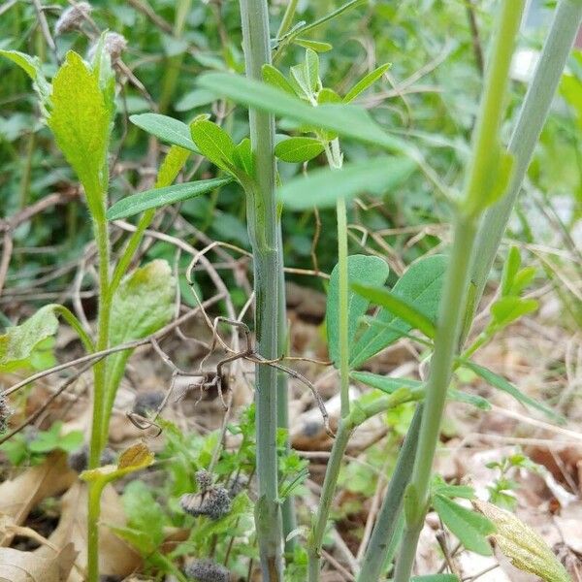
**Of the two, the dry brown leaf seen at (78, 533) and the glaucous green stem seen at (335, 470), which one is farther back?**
dry brown leaf

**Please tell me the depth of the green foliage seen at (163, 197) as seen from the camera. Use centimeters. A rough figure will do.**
30

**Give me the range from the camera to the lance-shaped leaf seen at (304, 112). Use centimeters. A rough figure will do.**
22

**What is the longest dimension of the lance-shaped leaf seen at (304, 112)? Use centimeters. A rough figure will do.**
5

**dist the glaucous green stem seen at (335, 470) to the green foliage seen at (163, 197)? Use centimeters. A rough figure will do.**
9

